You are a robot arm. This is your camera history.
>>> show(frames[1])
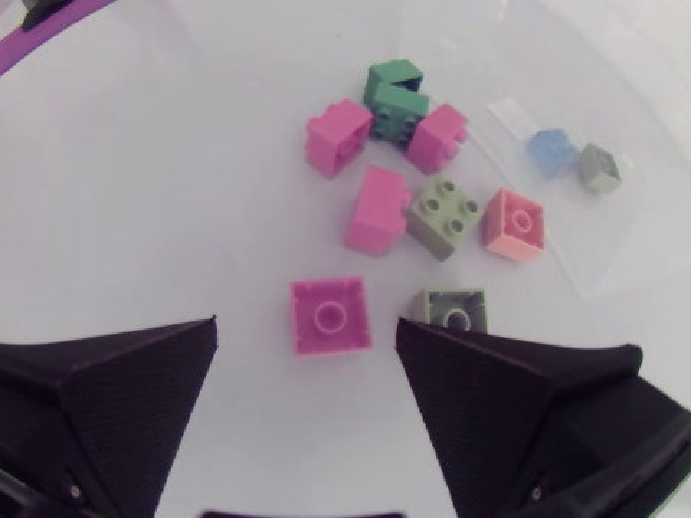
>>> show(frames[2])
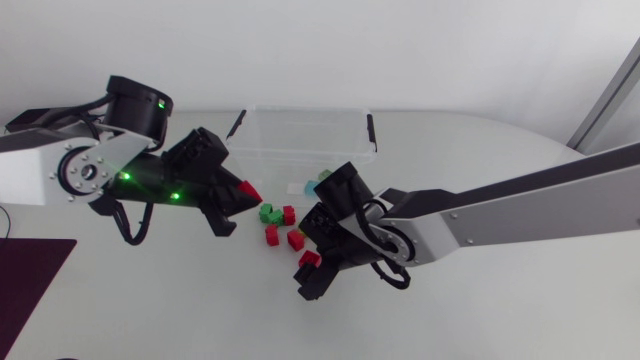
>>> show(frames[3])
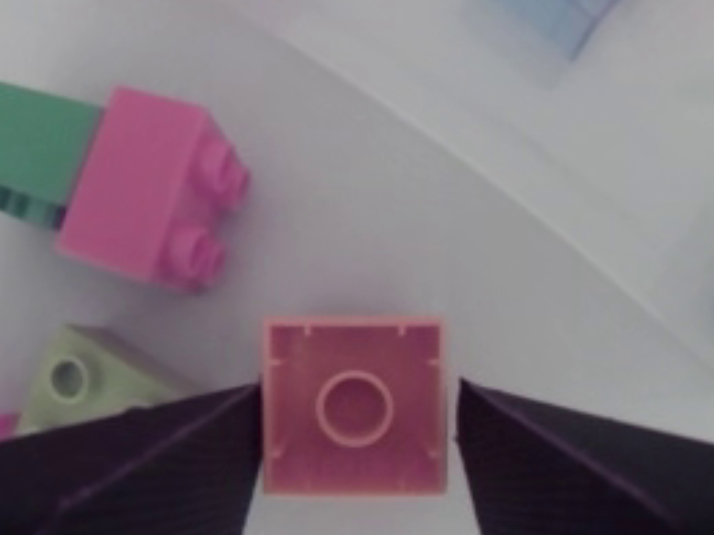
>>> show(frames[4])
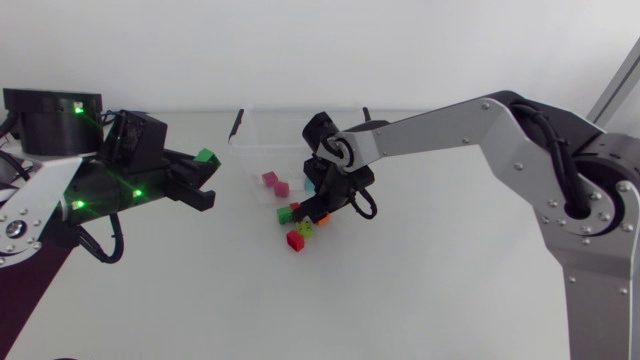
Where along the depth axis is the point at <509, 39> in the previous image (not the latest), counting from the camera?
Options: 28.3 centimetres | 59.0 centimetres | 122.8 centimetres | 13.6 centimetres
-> 13.6 centimetres
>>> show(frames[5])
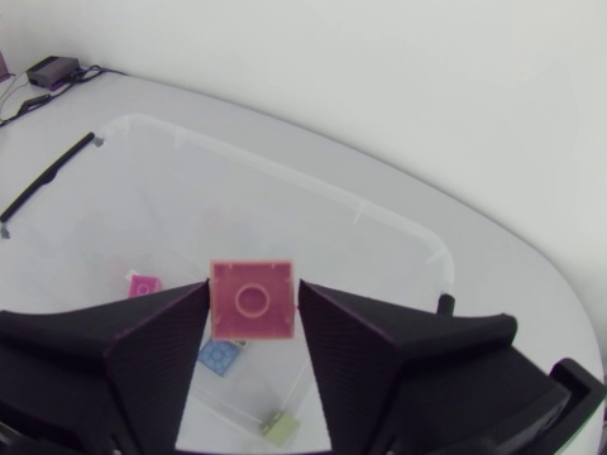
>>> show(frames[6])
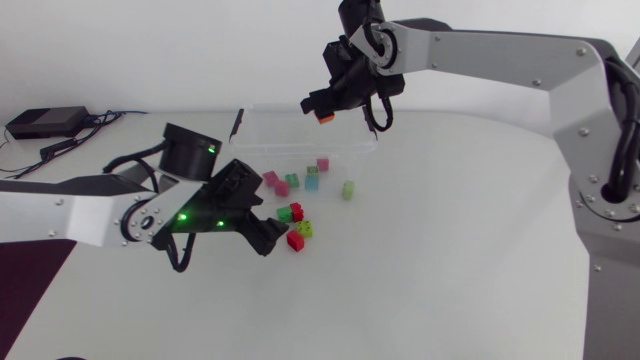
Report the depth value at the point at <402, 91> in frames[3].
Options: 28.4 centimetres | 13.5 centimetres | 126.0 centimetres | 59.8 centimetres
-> 13.5 centimetres
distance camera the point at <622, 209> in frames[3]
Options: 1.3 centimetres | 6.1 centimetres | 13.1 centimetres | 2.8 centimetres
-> 13.1 centimetres
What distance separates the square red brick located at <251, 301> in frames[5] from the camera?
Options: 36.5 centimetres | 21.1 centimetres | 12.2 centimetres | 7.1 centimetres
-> 12.2 centimetres
